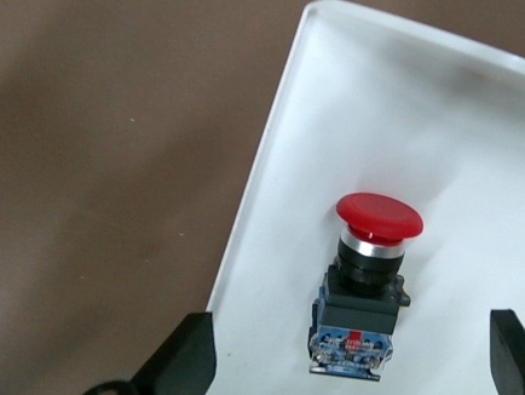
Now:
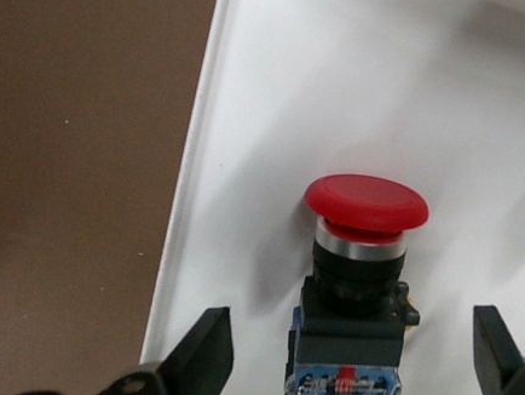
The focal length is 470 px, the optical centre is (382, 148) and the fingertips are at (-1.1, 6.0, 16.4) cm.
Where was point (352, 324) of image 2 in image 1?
[364, 301]
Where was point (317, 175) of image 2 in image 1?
[345, 191]
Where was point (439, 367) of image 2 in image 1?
[422, 338]
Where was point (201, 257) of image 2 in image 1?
[255, 243]
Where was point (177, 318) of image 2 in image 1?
[233, 286]
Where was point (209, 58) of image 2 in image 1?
[275, 105]
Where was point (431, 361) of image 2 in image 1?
[416, 333]
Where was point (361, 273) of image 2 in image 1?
[371, 265]
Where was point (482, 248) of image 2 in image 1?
[463, 255]
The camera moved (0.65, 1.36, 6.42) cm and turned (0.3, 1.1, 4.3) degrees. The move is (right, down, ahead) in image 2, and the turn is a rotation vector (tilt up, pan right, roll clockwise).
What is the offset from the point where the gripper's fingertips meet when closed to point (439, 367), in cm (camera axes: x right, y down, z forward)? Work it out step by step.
Same point in image 1: (422, 338)
Lens distortion: small
Without the rotation = (422, 338) rotated by (-0.3, -1.1, -4.3) degrees = (427, 337)
Parallax in y = 337 − 367 = -30 px
Pixels from centre = 337 − 148 = 189 px
Depth = (focal length × move down − pixels from centre × move ahead) / parallax = (470 × 1.36 − 189 × 6.42) / (-30) = (639.2 − 1213.38) / (-30) = -574.18 / (-30) = 19.1 cm
Right of the camera = (x − centre x) × depth / focal length = (439 − 382) × 19.1 / 470 = 2.3 cm
Down from the camera = (y − centre y) × depth / focal length = (367 − 148) × 19.1 / 470 = 8.9 cm
From the fingertips = (right, down, depth) − fingertips = (2.3, 8.9, 19.1) − (-1.1, 6.0, 16.4) = (3.4, 2.9, 2.7) cm
If I closed now, would that point be between the fingertips? no
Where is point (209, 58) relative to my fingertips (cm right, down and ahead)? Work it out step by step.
Same point in image 1: (275, 105)
Lens distortion: small
Without the rotation = (275, 105) rotated by (-0.3, -1.1, -4.3) degrees = (263, 116)
Parallax in y = 116 − 58 = 58 px
Pixels from centre = 116 − 148 = -32 px
Depth = (focal length × move down − pixels from centre × move ahead) / parallax = (470 × 1.36 − (-32) × 6.42) / 58 = (639.2 − (-205.44)) / 58 = 844.64 / 58 = 14.6 cm
Right of the camera = (x − centre x) × depth / focal length = (209 − 382) × 14.6 / 470 = -5.4 cm
Down from the camera = (y − centre y) × depth / focal length = (58 − 148) × 14.6 / 470 = -2.8 cm
From the fingertips = (right, down, depth) − fingertips = (-5.4, -2.8, 14.6) − (-1.1, 6.0, 16.4) = (-4.3, -8.8, -1.8) cm
If I closed now, would that point be between the fingertips? no
